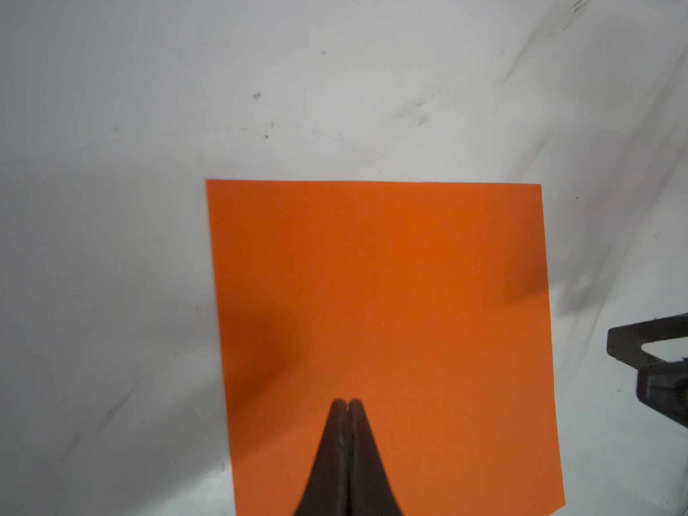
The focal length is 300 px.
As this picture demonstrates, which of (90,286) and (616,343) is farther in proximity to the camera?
(616,343)

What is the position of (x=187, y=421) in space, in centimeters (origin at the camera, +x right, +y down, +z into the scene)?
(-5.2, 5.0, 10.0)

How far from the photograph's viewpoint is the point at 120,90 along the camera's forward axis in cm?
9.0

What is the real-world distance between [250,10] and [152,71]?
0.042 meters

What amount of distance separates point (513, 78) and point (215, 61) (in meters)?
0.168

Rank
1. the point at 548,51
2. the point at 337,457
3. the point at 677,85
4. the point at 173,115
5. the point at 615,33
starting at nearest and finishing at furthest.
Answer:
1. the point at 337,457
2. the point at 173,115
3. the point at 548,51
4. the point at 615,33
5. the point at 677,85

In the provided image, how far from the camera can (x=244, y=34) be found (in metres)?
0.106

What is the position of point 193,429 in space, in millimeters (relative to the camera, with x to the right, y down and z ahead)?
(-50, 53, 101)

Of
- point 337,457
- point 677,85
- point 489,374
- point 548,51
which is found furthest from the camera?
point 677,85

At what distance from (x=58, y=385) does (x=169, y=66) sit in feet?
0.312

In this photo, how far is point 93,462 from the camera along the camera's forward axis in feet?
0.293

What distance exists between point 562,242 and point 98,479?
256mm

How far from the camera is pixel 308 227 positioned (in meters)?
0.118

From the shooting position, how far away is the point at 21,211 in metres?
0.081

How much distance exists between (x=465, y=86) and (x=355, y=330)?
5.23 inches

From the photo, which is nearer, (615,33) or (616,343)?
(616,343)

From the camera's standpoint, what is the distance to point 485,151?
164mm

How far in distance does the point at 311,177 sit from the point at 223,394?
81 millimetres

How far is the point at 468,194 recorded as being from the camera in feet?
0.519

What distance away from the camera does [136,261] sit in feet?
0.305

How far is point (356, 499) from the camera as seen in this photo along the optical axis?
0.199ft

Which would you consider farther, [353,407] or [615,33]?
[615,33]

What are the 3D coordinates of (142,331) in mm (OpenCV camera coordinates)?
(-63, 21, 94)
